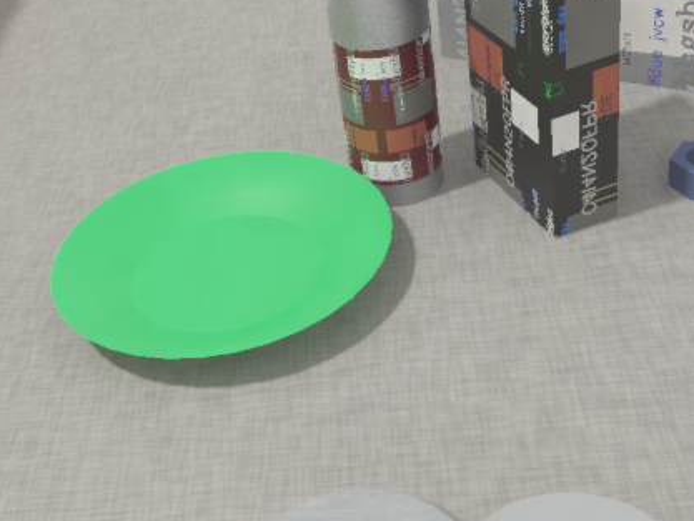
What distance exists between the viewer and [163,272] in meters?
0.612

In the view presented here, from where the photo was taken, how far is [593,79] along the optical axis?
0.551m

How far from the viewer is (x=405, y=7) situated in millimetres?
574

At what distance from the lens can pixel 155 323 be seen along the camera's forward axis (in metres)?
0.576

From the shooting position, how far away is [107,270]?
0.610 m

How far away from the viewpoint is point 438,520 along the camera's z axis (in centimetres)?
31.5
